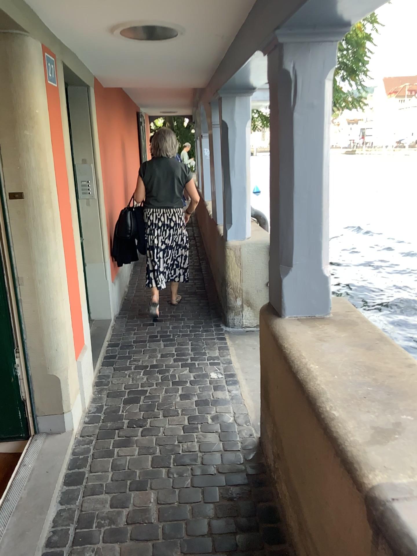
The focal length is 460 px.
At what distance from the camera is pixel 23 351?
2.31 meters

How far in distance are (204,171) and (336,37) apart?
2.92 meters

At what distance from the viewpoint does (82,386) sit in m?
2.67

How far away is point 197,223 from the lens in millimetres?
4344

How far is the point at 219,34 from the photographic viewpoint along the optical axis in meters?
2.38

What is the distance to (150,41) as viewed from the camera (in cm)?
247

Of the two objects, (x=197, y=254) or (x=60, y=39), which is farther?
(x=197, y=254)

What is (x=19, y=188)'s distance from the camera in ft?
6.99

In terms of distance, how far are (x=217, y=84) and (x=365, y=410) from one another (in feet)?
9.62

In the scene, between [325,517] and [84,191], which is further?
[84,191]

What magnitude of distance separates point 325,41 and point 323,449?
142 cm

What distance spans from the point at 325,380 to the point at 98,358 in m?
2.25

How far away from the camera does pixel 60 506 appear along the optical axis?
195cm

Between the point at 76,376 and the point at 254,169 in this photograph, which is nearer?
the point at 76,376

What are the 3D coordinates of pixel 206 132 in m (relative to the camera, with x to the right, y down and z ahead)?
(-0.01, -1.38, 4.51)

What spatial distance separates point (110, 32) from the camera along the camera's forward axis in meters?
2.28

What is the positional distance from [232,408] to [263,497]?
29.4 inches

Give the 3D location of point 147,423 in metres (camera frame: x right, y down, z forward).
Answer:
(-0.33, 0.84, 2.54)

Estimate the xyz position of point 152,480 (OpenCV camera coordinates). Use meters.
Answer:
(-0.25, 0.95, 2.09)

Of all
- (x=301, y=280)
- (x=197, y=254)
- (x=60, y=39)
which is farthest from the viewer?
(x=197, y=254)

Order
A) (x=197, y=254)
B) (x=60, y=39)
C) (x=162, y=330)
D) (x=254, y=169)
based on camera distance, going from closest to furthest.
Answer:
(x=60, y=39) → (x=254, y=169) → (x=162, y=330) → (x=197, y=254)

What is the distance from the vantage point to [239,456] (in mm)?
2242

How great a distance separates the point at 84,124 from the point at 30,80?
58.2 inches
